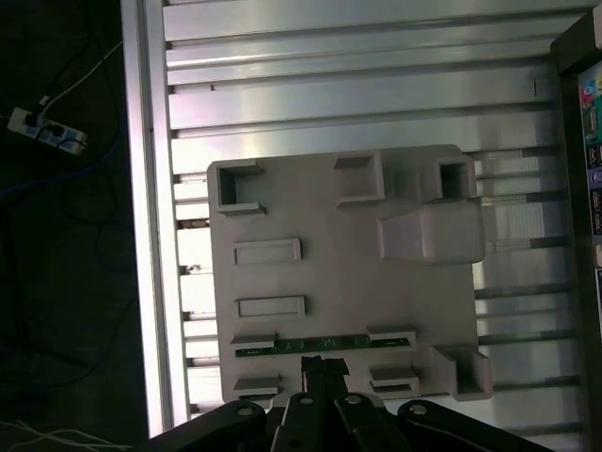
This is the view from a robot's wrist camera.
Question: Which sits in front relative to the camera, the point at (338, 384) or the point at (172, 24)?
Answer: point at (338, 384)

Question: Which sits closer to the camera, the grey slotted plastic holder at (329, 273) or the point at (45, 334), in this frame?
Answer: grey slotted plastic holder at (329, 273)

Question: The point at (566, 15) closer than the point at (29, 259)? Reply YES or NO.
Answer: YES

